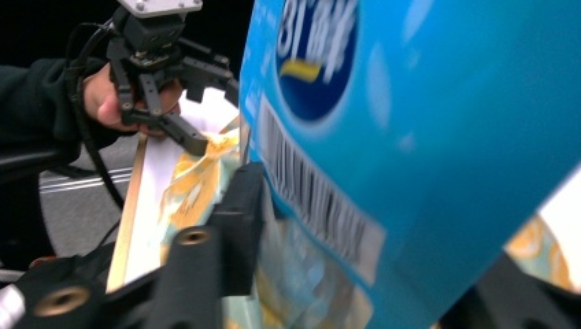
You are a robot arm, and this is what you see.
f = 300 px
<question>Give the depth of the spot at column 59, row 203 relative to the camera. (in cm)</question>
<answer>114.2 centimetres</answer>
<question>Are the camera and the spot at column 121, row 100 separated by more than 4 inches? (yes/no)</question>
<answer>yes</answer>
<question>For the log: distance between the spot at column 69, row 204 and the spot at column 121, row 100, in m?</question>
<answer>1.164 metres</answer>
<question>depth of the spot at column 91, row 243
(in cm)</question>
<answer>101.5 centimetres</answer>
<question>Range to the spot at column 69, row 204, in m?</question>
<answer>1.135 metres</answer>
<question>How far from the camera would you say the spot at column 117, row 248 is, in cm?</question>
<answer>26.2 centimetres</answer>
